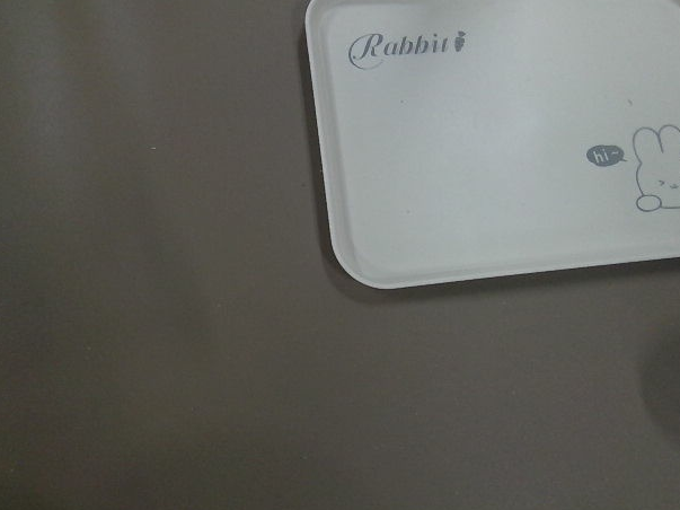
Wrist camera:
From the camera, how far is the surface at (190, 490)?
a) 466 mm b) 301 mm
b
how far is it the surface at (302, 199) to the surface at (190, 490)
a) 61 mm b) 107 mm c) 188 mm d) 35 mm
c
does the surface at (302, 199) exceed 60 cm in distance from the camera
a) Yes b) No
b
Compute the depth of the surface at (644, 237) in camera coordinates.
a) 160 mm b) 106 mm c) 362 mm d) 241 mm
c
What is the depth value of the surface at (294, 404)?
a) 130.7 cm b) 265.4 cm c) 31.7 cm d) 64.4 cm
c
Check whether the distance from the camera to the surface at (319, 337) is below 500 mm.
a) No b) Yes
b
